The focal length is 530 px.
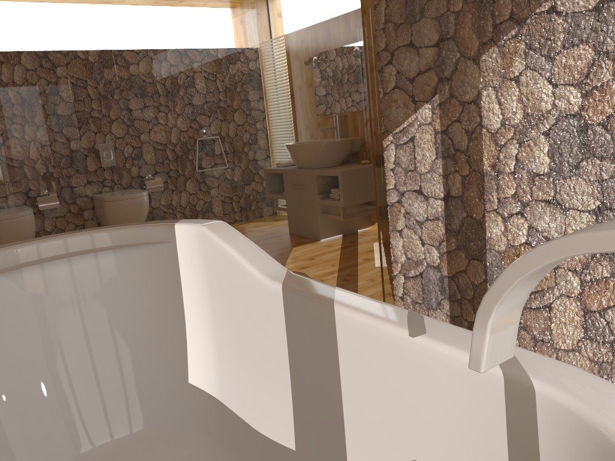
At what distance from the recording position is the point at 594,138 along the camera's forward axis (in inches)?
62.6

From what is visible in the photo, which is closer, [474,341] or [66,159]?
[474,341]

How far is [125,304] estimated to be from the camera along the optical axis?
1669 mm

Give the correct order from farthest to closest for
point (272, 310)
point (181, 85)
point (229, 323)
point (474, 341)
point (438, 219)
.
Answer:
point (181, 85)
point (438, 219)
point (229, 323)
point (272, 310)
point (474, 341)

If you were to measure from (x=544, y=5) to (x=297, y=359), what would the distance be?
4.29 feet

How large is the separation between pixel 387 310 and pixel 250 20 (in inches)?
191

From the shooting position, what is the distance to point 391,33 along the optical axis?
2178 mm

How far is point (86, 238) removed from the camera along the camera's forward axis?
1.64 m

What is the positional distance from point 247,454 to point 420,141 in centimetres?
136

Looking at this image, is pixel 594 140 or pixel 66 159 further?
pixel 66 159

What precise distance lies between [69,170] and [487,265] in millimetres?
3696

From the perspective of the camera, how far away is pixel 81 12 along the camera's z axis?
439cm

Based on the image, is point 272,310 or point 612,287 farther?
point 612,287

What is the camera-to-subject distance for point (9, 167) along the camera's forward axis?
4.23 meters

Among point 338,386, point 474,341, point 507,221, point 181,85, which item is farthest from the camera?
point 181,85

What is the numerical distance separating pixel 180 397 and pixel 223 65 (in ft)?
13.5

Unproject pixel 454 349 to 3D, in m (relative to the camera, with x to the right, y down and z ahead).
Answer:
(0.23, 0.18, 0.82)

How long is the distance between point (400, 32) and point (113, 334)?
1.56 metres

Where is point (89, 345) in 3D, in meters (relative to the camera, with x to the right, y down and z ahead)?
(-0.67, 0.35, 1.63)

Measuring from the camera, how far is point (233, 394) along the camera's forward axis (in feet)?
4.88

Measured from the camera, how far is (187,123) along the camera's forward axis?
5011 millimetres

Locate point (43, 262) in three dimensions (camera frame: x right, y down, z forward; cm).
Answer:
(-76, 9, 153)

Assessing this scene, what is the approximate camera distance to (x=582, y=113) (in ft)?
5.26
